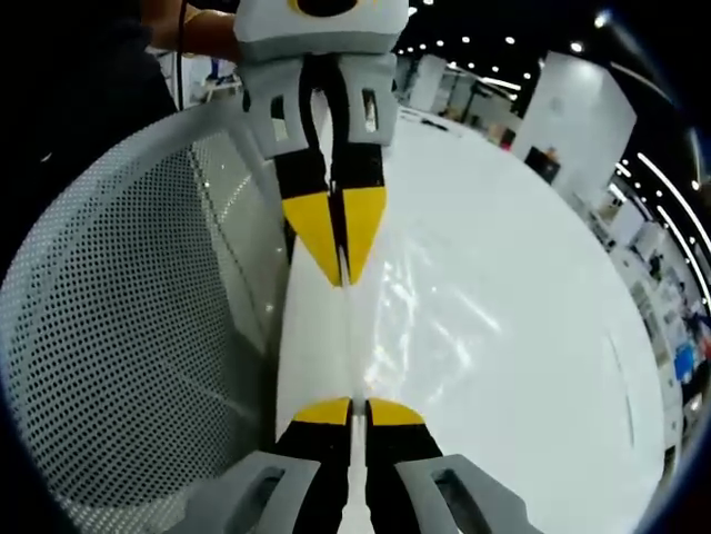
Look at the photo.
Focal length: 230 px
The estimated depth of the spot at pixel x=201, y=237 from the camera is 16.0 cm.
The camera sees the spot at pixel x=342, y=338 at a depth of 18.7 cm.
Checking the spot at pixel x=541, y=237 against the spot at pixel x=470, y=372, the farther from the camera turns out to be the spot at pixel x=541, y=237.
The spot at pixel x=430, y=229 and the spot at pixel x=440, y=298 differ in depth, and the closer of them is the spot at pixel x=440, y=298.
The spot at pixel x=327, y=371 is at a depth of 16.7 cm.
